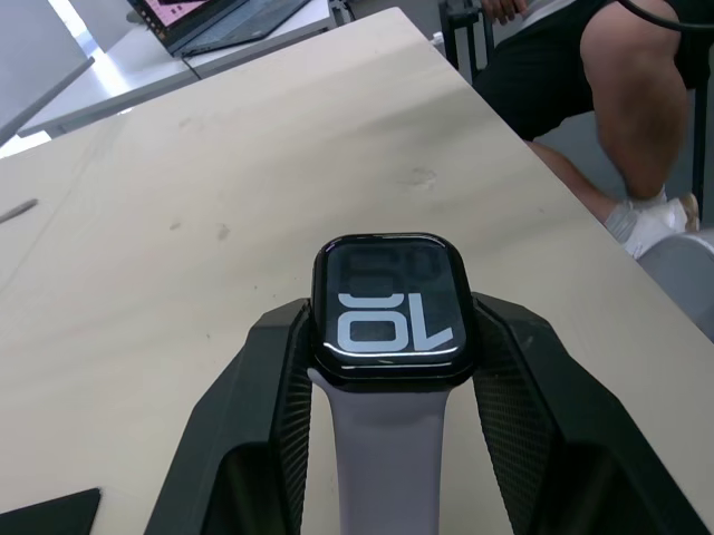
Operator: Determine whether the point at [351, 387] is positioned farther from the camera than the point at [480, 194].
Robot: no
Operator: Need depth of the point at [510, 484] from the camera. I need it in metres. Round it.
Robot: 0.07
Operator: i need the depth for the point at [472, 125]
I need it in metres. Round it.
Robot: 0.35
Operator: What's the distance between the point at [191, 222] and the point at [351, 387]? I need it in metres. Round it.
Robot: 0.33
Operator: Depth reading at the point at [191, 222]? I need it in metres. Round it.
Robot: 0.37
Operator: Can you tell if the point at [329, 282] is more than 0.2 metres away from the camera?
Robot: no
Operator: the depth at the point at [466, 362]? I need it in metres. Round it.
Robot: 0.08
